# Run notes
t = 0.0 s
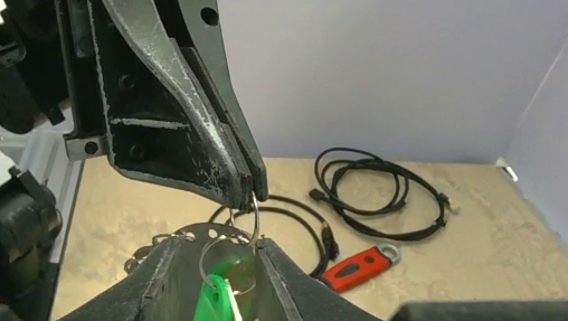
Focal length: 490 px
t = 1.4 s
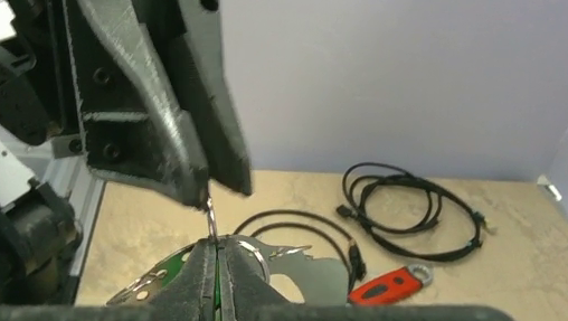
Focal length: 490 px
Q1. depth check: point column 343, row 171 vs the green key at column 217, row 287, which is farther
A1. It's point column 343, row 171.

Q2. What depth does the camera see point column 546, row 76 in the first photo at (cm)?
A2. Estimated at 85.5 cm.

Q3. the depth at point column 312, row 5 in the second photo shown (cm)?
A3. About 66.6 cm.

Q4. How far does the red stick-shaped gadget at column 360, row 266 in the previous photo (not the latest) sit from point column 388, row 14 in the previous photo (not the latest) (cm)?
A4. I get 36.5 cm.

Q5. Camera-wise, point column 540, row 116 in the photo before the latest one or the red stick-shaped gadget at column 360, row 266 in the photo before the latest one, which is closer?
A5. That would be the red stick-shaped gadget at column 360, row 266 in the photo before the latest one.

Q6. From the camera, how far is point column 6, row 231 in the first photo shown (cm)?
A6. The camera is 42.4 cm from point column 6, row 231 in the first photo shown.

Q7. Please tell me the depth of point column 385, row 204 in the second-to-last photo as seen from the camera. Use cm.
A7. Its depth is about 76.6 cm.

